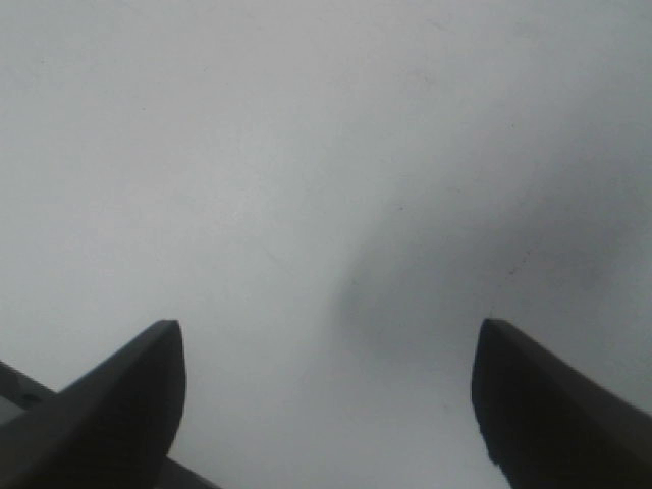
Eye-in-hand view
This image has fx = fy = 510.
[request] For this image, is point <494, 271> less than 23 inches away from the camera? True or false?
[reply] true
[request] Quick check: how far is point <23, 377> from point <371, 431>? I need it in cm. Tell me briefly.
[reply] A string stretched from point <23, 377> to point <371, 431> would measure 18.1 centimetres.
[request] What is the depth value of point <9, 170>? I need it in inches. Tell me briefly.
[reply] Point <9, 170> has a depth from the camera of 10.2 inches.
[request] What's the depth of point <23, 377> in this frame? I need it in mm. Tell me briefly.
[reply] Measured from the camera, point <23, 377> is 266 millimetres away.
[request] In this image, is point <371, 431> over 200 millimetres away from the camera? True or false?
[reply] true
